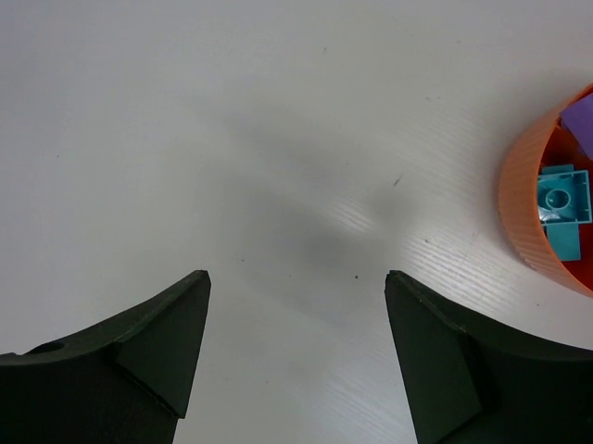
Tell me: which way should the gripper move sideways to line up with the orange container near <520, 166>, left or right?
right
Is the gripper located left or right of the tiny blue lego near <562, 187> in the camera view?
left
